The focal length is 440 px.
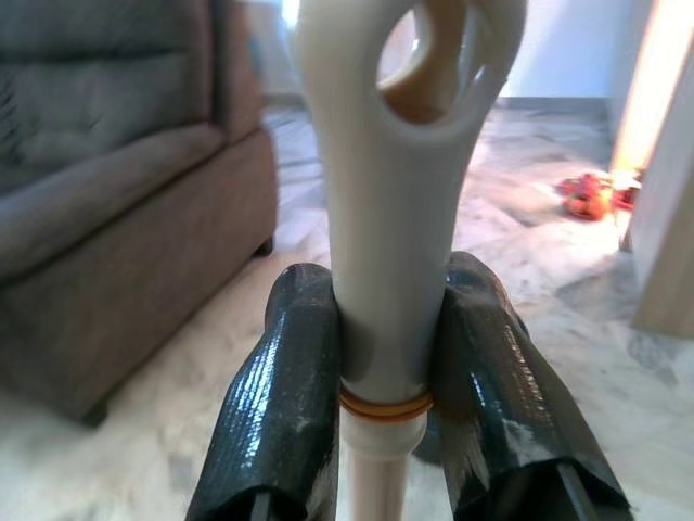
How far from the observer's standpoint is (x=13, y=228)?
2.690 ft

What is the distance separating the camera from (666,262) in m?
1.01

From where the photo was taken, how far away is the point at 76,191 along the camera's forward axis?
879mm

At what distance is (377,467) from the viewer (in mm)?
110

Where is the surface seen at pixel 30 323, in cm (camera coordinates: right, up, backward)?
(-61.3, -12.6, -84.0)

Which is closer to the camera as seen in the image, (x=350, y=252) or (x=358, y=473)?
(x=350, y=252)

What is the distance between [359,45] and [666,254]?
1168 millimetres

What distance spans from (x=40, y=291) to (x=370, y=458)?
0.94 m

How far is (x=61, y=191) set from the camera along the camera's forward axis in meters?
0.88

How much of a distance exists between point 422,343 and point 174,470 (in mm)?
1011

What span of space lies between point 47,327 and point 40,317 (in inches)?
0.90

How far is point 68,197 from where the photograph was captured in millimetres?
870

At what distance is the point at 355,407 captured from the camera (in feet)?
0.28

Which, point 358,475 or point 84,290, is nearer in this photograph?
point 358,475

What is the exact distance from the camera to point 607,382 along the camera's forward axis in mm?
997

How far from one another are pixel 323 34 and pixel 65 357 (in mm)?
1015

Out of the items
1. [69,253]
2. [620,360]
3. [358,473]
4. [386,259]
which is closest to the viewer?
[386,259]

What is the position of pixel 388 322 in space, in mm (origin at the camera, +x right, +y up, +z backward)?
(7, -11, -78)

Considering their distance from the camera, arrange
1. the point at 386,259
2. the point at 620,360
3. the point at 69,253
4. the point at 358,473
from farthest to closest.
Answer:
the point at 620,360, the point at 69,253, the point at 358,473, the point at 386,259

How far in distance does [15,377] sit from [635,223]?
5.394 feet

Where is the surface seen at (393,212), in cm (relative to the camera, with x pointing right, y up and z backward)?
(0.6, 0.7, -6.6)

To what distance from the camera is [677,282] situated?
1.02m

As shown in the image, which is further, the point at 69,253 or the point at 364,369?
the point at 69,253
